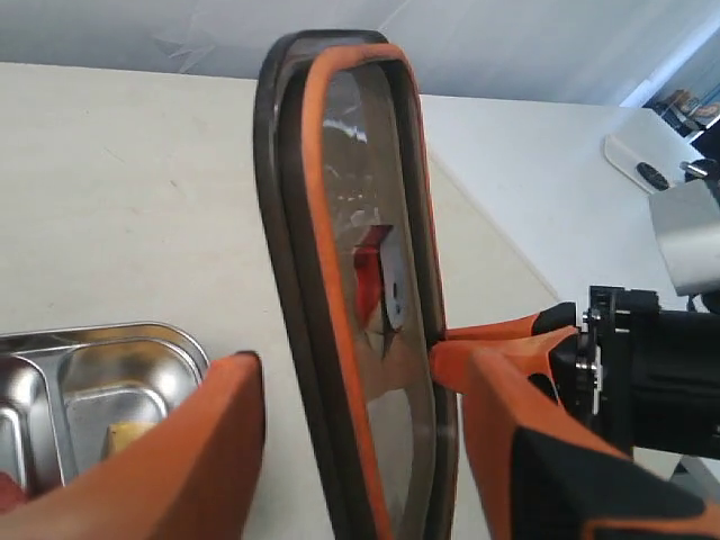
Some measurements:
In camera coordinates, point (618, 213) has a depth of 44.8in.
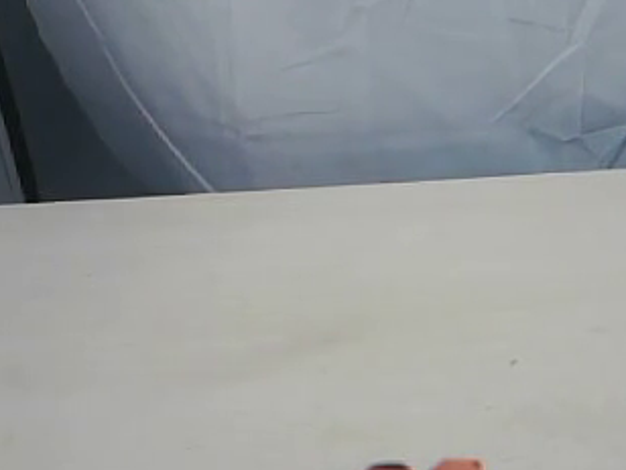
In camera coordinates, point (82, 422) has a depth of 19.1in.
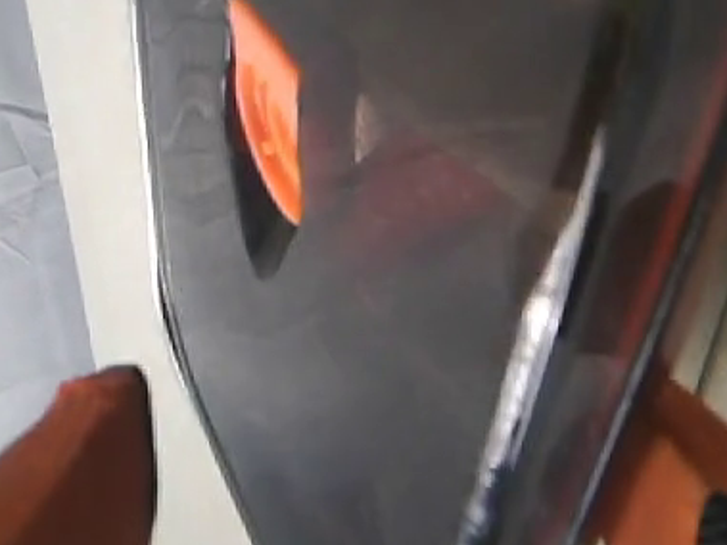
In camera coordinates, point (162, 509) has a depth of 24.0in.
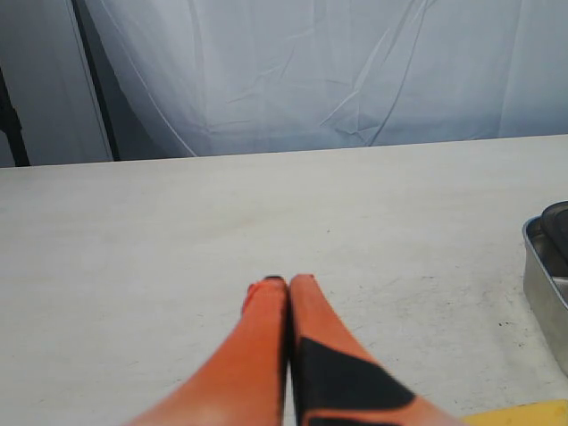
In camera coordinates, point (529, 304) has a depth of 15.4in.
